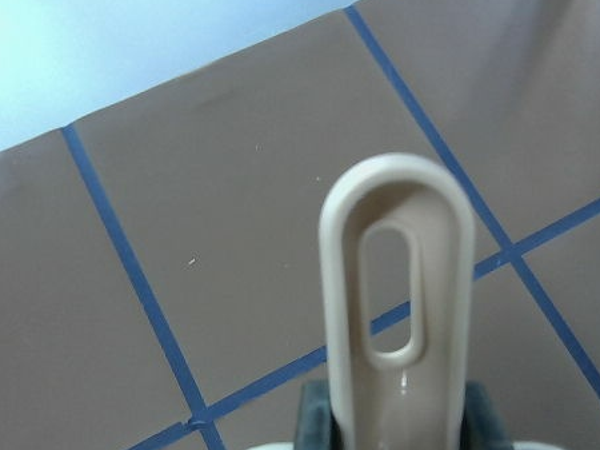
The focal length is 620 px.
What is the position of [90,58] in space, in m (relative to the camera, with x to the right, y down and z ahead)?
(-0.471, -0.374, 1.468)

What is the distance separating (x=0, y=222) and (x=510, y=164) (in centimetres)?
36.6

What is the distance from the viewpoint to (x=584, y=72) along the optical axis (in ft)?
1.590

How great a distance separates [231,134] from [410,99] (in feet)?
0.454

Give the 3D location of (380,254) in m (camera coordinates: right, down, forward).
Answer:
(0.056, 0.020, 0.431)

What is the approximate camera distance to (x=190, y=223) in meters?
0.446

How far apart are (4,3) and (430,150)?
139.3 centimetres

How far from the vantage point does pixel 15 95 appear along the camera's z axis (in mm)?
1434

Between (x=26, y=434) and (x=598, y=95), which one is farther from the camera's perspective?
(x=598, y=95)

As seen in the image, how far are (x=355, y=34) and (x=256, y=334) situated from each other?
0.831 feet

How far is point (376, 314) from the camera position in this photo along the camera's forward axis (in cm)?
41.5

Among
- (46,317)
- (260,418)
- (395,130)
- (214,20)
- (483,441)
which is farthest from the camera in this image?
(214,20)

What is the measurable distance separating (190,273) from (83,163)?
117mm

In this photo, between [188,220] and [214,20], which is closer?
[188,220]

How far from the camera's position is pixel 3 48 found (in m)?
1.479

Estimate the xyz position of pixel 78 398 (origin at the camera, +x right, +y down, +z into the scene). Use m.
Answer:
(-0.140, 0.110, 0.402)

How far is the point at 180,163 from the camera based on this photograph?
1.523 ft

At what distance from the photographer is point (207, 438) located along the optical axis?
1.275ft

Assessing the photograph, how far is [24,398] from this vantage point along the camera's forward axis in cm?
40.3

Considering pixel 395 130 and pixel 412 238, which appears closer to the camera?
pixel 412 238

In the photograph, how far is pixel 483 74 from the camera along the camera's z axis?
48.7cm

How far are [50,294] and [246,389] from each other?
147 mm

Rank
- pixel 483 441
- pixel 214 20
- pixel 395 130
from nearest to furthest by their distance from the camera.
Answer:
pixel 483 441 → pixel 395 130 → pixel 214 20
